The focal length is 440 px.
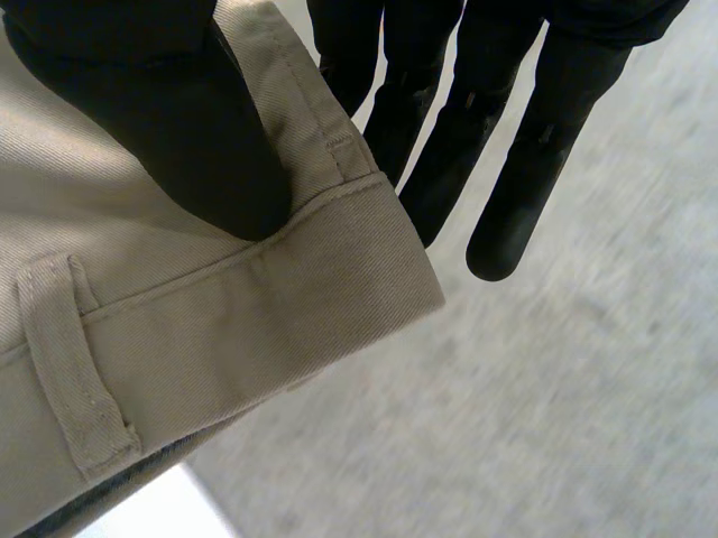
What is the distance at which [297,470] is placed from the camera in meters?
0.640

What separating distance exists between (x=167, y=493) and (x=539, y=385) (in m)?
0.535

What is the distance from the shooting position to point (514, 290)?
0.621 m

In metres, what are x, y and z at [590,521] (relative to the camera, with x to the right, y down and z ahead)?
(0.307, 0.334, 0.570)

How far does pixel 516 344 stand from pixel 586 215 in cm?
20.4

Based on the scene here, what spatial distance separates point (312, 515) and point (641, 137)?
704mm

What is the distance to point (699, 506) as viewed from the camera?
54.8cm

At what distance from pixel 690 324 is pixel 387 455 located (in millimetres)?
442

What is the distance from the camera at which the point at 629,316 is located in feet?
1.934

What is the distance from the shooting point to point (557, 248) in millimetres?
616

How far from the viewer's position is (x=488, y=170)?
25.32 inches

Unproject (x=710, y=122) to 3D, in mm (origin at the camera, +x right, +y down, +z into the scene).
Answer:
(484, -195, 596)

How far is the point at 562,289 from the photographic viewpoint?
60.9cm

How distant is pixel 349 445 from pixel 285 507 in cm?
12.7

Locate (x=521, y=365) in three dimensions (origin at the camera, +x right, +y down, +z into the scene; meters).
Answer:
(0.229, 0.139, 0.608)

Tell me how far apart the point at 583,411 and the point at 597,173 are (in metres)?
0.329

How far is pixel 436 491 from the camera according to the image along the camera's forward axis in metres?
0.608

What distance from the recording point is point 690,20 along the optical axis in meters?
0.609
